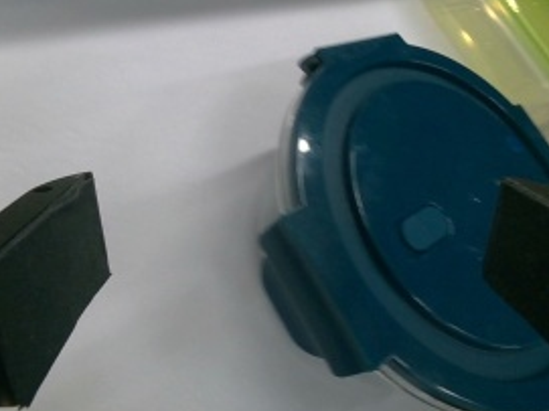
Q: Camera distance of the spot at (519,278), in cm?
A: 8.5 cm
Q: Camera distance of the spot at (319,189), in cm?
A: 13.7 cm
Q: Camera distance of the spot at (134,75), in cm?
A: 20.5 cm
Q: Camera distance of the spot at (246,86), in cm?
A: 23.3 cm
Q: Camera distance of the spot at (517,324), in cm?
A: 15.0 cm
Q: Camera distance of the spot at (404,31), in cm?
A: 32.4 cm
